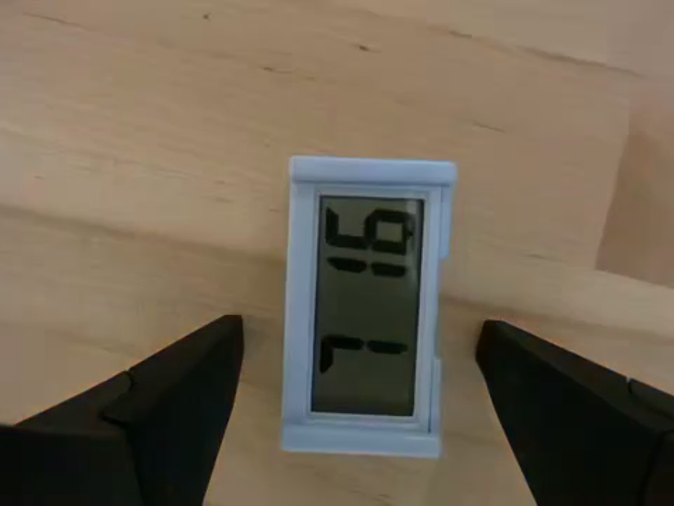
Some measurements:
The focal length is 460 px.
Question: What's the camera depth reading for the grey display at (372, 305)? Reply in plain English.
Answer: The grey display at (372, 305) lies at roughly 0.094 m from the camera.

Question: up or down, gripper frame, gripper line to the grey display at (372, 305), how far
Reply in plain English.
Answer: In the gripper's frame, the grey display at (372, 305)'s up/down displacement from the approach line is 0.014 m up.

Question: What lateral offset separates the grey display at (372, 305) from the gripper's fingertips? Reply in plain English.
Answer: The horizontal offset in the image from the tool tip to the grey display at (372, 305) is 0.001 m right.

